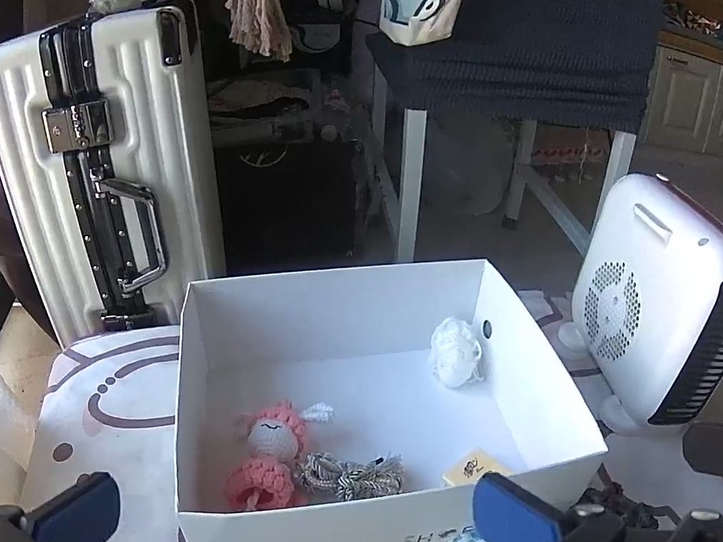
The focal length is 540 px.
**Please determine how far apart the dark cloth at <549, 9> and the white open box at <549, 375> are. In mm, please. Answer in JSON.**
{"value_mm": 461}

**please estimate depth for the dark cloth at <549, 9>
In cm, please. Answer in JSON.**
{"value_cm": 50.6}

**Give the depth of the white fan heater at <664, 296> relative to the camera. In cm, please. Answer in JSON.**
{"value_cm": 42.2}

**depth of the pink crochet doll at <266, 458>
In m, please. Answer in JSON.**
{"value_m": 0.444}

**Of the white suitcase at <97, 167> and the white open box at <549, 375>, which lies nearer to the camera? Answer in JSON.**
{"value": "white open box"}

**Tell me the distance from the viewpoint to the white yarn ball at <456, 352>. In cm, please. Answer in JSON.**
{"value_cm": 52.5}

